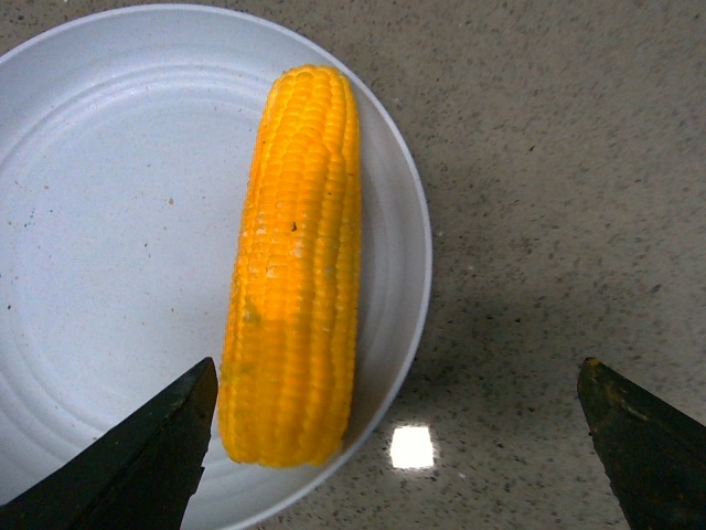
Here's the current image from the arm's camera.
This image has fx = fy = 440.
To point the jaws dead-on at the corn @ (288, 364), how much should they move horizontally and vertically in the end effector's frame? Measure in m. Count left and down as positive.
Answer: +0.030, +0.030
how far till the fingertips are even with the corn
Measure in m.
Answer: 0.034
